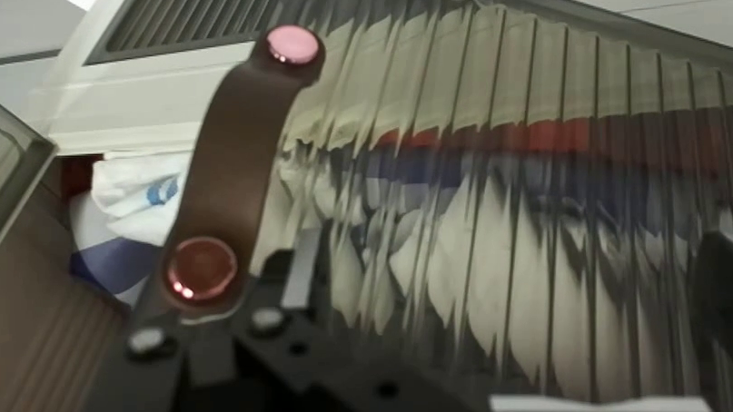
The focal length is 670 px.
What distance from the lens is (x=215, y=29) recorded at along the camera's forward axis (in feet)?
1.34

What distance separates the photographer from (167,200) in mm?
359

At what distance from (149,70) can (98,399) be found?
0.34m

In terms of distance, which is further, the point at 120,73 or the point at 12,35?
the point at 12,35

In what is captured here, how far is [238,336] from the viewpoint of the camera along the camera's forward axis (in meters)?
0.12

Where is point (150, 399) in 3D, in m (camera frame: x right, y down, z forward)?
(-0.031, 0.028, 0.098)

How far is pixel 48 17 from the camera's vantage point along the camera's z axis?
1224 mm

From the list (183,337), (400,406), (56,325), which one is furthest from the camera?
(56,325)

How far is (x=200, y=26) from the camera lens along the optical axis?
1.370 ft

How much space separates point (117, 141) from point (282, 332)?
0.31 metres

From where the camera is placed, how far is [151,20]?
443mm

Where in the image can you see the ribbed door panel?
(529, 67)

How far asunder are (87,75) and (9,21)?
103.4 centimetres

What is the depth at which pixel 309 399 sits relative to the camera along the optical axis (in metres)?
0.10

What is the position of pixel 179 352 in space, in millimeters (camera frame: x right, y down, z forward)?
(-30, 23, 108)

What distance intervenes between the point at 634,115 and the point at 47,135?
33.0cm

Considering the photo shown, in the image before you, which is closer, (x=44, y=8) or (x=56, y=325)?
(x=56, y=325)

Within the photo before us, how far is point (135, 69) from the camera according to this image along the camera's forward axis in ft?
1.34
